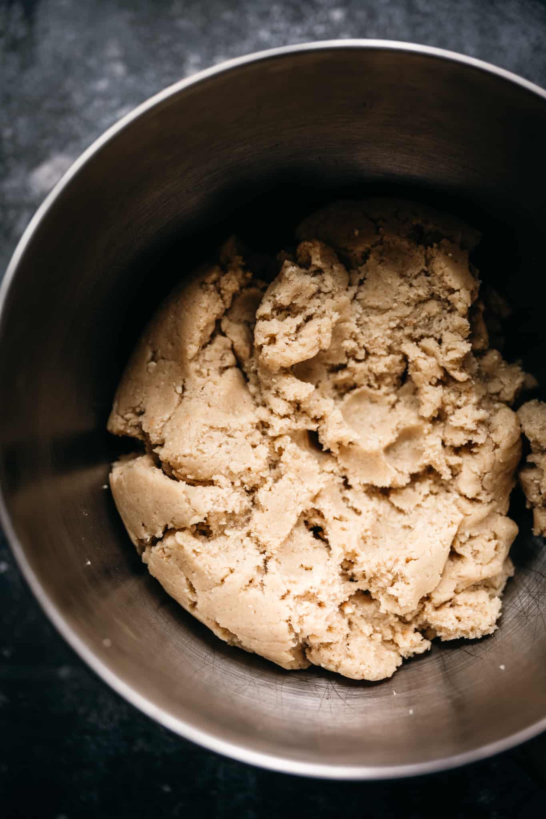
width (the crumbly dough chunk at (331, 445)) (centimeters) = 14.6
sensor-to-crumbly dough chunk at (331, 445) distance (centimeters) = 27.7
